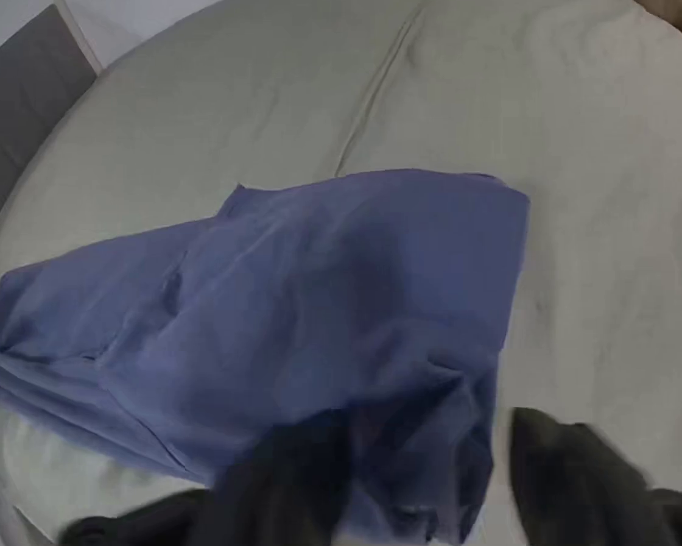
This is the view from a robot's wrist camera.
Subtracting the depth of pixel (602,124) from that of pixel (485,23) gives 109 millimeters.
From the viewpoint of this photo, pixel (657,283) is 127 millimeters away.
Seen from the camera, pixel (329,122) lies further off than pixel (394,150) by about 38 millimeters.
Checking pixel (328,64) against pixel (458,62), the one with less depth is pixel (458,62).
A string stretched from pixel (328,64) to pixel (602,124) would measure 267 millimeters.
